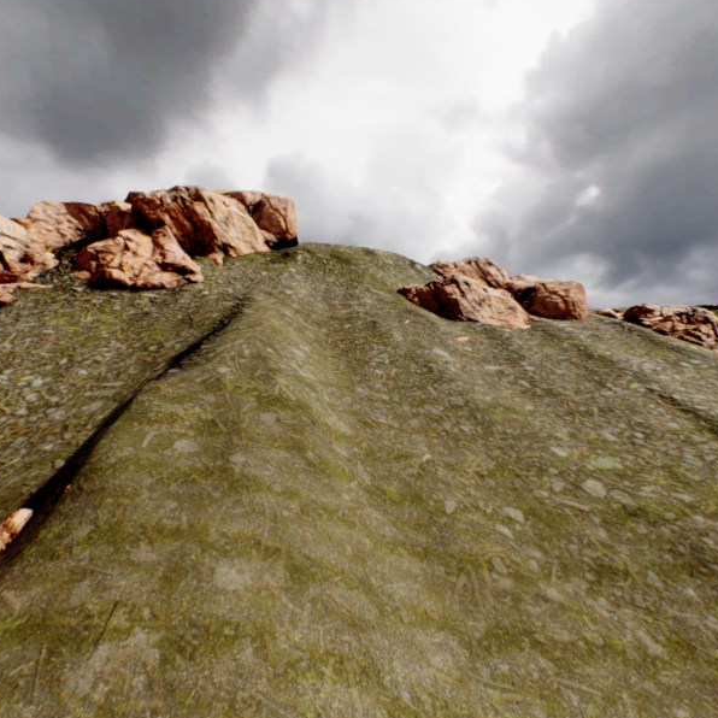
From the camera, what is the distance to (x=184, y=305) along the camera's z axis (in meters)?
44.8

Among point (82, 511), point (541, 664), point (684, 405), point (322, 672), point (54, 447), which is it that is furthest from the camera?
point (684, 405)

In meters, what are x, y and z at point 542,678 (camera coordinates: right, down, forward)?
(6.31, 10.94, 13.33)

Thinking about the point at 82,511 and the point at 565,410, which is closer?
the point at 82,511

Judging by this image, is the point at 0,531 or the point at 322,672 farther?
the point at 0,531

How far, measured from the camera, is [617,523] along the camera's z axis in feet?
65.7

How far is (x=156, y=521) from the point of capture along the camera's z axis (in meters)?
14.9

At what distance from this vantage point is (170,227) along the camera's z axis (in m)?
54.8

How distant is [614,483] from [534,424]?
6430 millimetres

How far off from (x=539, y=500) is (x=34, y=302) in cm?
5199

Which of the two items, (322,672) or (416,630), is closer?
(322,672)

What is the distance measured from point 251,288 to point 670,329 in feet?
167

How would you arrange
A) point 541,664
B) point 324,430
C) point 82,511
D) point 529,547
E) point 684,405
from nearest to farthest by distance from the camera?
point 541,664, point 82,511, point 529,547, point 324,430, point 684,405

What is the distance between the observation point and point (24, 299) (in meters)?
43.3

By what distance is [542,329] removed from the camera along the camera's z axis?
4593 cm

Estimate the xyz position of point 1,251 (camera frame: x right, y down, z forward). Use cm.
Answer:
(-4372, -1330, 4797)

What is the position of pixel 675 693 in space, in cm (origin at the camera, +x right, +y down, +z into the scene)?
(1085, 1144, 1324)

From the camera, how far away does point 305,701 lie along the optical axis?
33.6 ft

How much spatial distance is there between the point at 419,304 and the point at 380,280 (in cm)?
1061

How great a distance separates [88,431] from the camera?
25.6 meters

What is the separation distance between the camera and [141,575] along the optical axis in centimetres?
1274

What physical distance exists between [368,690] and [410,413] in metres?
18.3

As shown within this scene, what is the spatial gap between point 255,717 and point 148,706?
268 centimetres
